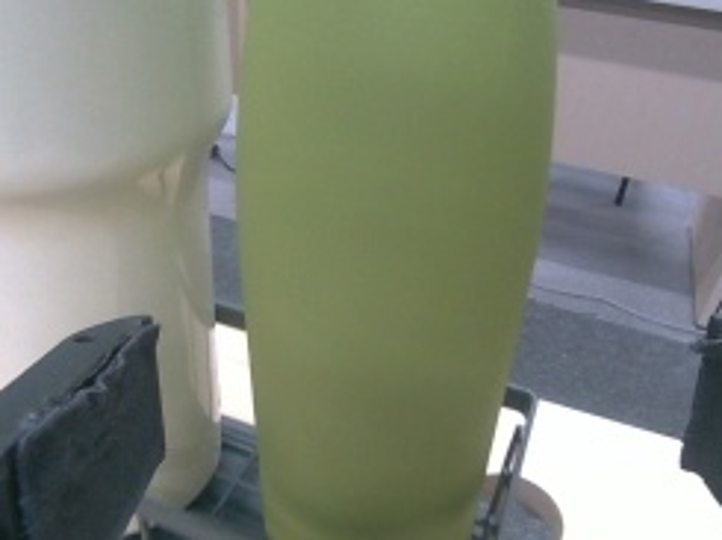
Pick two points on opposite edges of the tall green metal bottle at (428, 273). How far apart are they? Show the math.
Actual span ≈ 6.2 cm
Endpoints: (243, 267), (528, 277)
Apparent span = √((528 − 243)² + (277 − 267)²) = 285 px
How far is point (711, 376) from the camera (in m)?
0.091
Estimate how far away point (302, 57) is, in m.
0.109
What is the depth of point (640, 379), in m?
1.340
